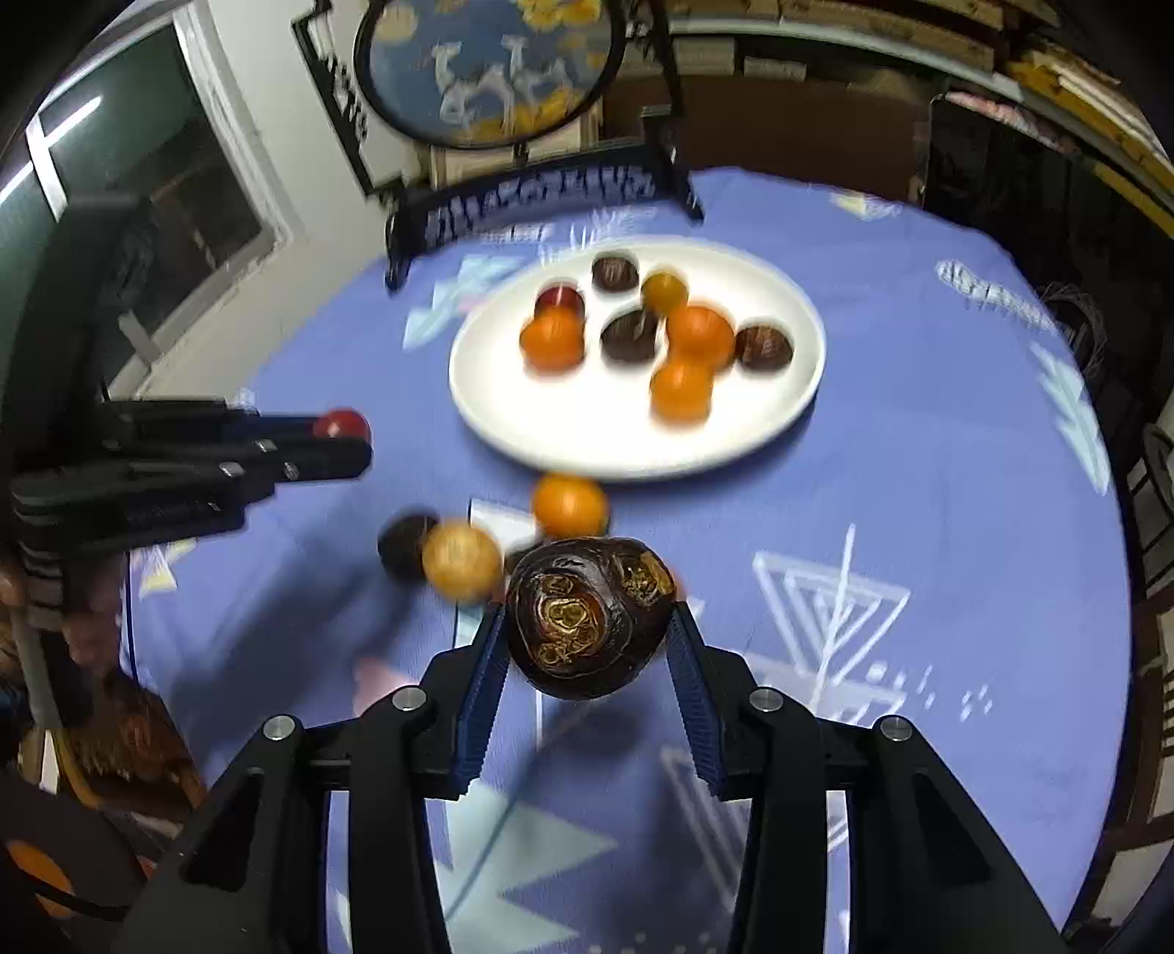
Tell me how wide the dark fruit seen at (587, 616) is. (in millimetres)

41 mm

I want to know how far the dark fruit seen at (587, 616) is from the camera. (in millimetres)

105 mm

